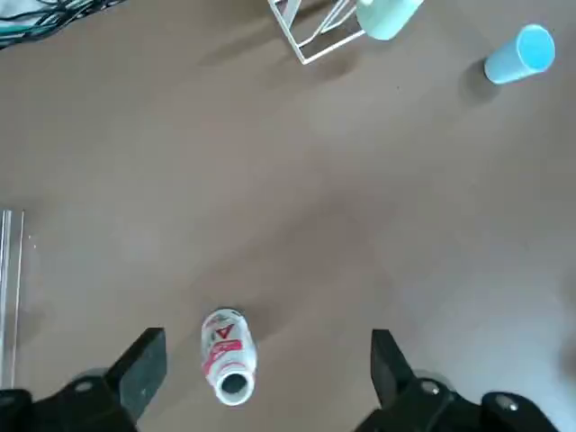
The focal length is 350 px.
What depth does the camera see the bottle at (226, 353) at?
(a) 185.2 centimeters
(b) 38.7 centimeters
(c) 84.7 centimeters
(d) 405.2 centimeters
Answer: (b) 38.7 centimeters
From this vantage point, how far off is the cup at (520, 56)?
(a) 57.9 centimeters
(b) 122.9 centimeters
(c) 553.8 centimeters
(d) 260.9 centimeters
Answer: (a) 57.9 centimeters
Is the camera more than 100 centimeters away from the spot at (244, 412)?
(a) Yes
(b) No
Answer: (b) No
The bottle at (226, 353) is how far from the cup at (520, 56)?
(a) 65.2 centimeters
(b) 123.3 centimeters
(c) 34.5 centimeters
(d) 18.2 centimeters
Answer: (a) 65.2 centimeters
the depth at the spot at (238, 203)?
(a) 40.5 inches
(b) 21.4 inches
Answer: (b) 21.4 inches
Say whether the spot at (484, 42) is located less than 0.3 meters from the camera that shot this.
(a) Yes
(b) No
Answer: (b) No
